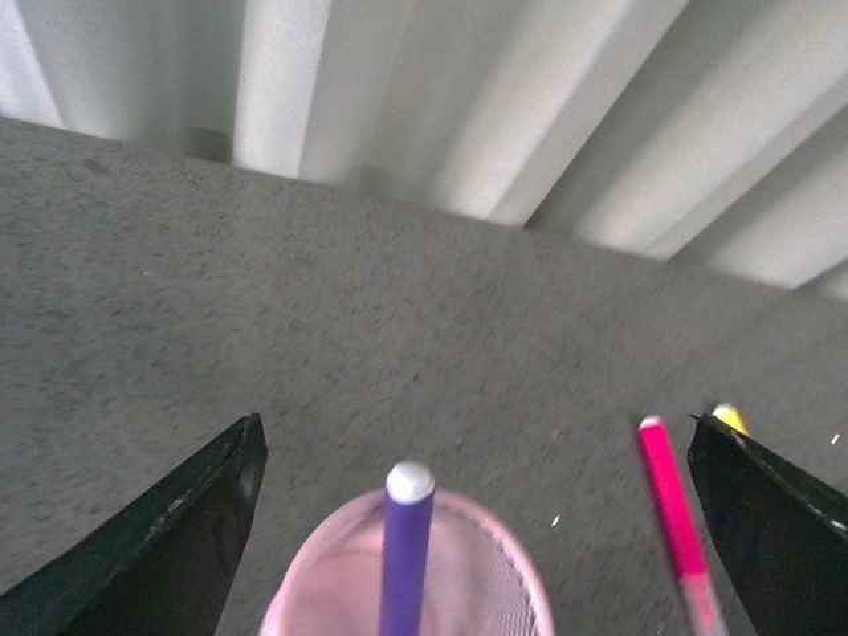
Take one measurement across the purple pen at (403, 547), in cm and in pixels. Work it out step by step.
True span ≈ 1.4 cm
Opposite edges: (383, 547), (426, 549)
Apparent span = √((426 − 383)² + (549 − 547)²) = 43 px
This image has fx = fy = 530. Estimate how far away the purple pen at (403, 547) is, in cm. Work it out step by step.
Depth = focal length × true span ÷ apparent span = 530 × 1.4 ÷ 43 = 17.3 cm
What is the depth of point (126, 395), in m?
0.260
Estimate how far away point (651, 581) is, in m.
0.303
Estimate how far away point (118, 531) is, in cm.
6.8
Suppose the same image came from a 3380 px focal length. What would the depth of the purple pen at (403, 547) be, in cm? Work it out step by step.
Depth = focal length × true span ÷ apparent span = 3380 × 1.4 ÷ 43 = 110.0 cm
